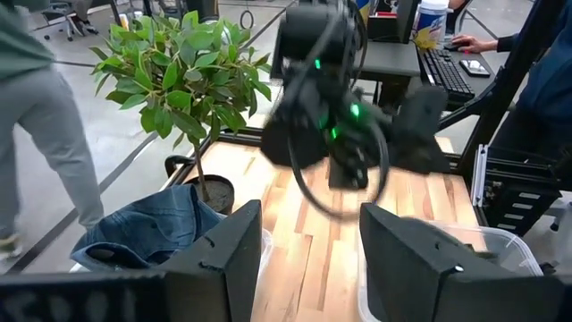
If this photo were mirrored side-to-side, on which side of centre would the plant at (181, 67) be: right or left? right
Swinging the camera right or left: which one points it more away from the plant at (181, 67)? right
